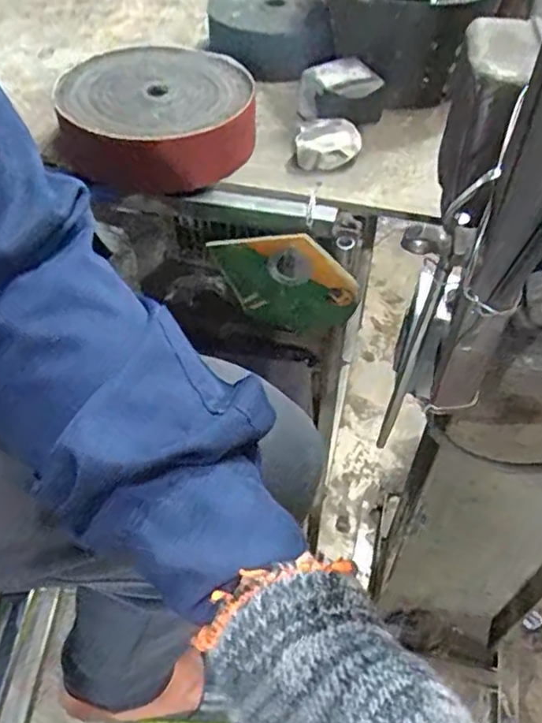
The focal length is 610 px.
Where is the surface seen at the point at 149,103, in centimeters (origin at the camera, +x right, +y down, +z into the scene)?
(-10.4, -22.1, 53.9)

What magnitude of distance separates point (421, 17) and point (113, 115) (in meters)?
0.28

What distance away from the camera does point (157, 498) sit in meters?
0.26

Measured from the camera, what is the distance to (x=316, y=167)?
544 millimetres

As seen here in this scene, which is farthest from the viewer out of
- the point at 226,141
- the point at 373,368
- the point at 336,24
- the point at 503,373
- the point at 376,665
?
the point at 373,368

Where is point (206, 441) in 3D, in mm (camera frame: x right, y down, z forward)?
(-30, 36, 280)

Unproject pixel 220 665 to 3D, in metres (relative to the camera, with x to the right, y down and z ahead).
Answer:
(-0.021, 0.127, 0.253)

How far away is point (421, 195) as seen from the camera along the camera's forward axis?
518 mm

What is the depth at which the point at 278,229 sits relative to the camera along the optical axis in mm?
522

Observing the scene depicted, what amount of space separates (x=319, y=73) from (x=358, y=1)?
6.6 centimetres

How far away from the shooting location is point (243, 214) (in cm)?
52.7

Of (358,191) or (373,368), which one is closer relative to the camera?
(358,191)

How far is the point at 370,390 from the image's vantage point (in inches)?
52.27

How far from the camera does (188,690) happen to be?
0.63 meters

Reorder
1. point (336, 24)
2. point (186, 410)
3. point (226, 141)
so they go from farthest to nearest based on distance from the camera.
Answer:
point (336, 24), point (226, 141), point (186, 410)

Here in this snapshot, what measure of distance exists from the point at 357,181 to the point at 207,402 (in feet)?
1.01

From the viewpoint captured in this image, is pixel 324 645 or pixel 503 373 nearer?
pixel 324 645

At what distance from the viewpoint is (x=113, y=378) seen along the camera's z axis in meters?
0.28

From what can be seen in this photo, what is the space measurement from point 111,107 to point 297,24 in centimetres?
21.1

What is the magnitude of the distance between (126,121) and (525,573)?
27.99 inches

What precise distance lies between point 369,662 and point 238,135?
1.401ft

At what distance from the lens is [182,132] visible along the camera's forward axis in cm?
50.4

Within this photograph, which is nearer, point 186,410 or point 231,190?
point 186,410
